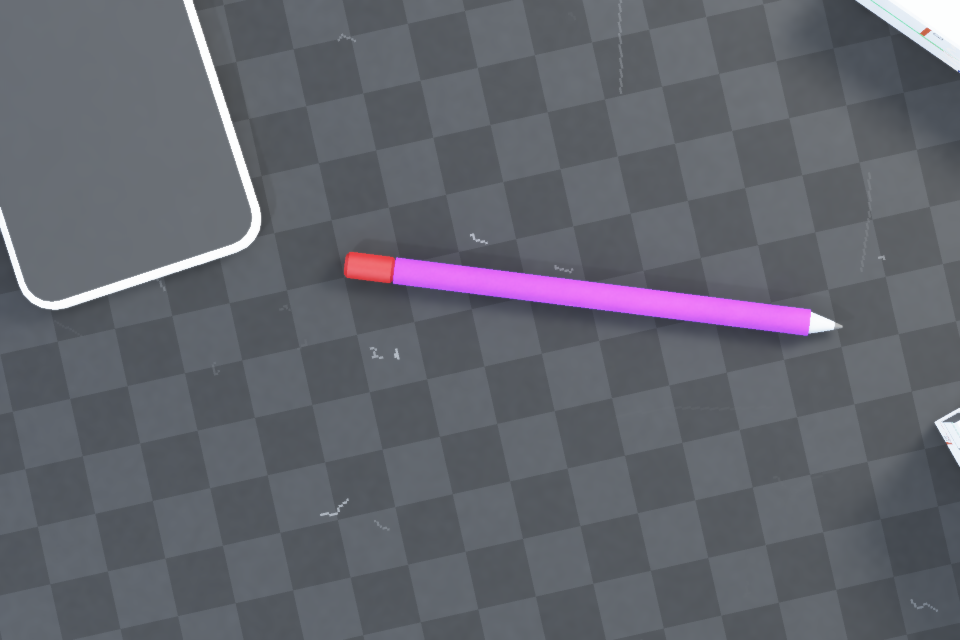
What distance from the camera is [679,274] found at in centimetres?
79.1

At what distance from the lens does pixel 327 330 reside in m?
0.791

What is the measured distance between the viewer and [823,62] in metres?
0.793

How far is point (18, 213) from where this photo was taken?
0.784 m

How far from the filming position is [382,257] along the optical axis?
78.6 centimetres

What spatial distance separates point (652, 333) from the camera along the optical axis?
0.791 metres

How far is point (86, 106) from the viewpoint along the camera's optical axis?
2.575ft

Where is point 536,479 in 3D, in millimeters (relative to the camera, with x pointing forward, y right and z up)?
(790, 17, -47)

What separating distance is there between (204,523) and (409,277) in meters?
0.094

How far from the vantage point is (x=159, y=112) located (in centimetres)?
78.5

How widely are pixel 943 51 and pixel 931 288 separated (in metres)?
0.070

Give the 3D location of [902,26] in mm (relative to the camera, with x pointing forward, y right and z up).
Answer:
(785, 123, 86)

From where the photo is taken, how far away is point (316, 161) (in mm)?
793

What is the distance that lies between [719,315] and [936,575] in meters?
0.100

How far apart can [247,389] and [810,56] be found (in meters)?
0.193

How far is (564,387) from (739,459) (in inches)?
2.19

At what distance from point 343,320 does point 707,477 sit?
0.117m

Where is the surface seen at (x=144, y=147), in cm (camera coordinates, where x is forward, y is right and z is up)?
(78.5, -9.8, 5.0)
